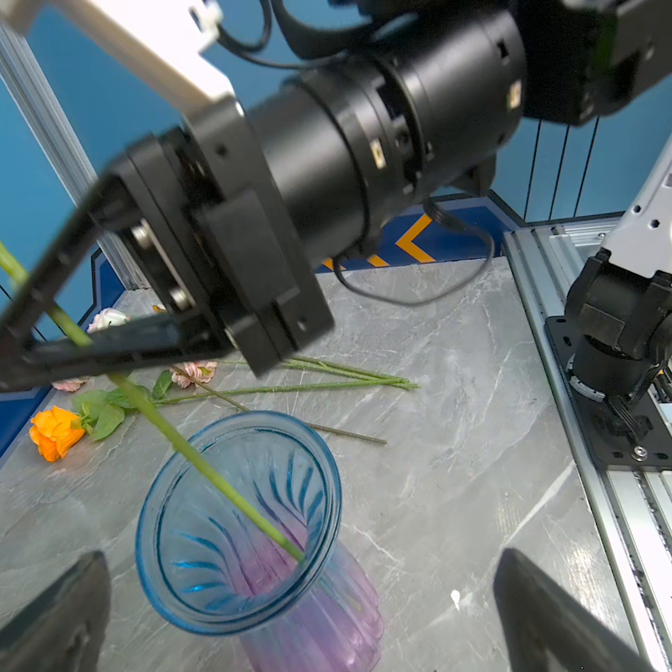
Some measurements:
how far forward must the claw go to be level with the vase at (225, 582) Close to 6.9 centimeters.
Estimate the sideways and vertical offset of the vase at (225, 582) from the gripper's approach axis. In gripper coordinates, pointing the fingers straight at the vase at (225, 582) calls for a shift of 3.8 centimeters left and 10.4 centimeters down.
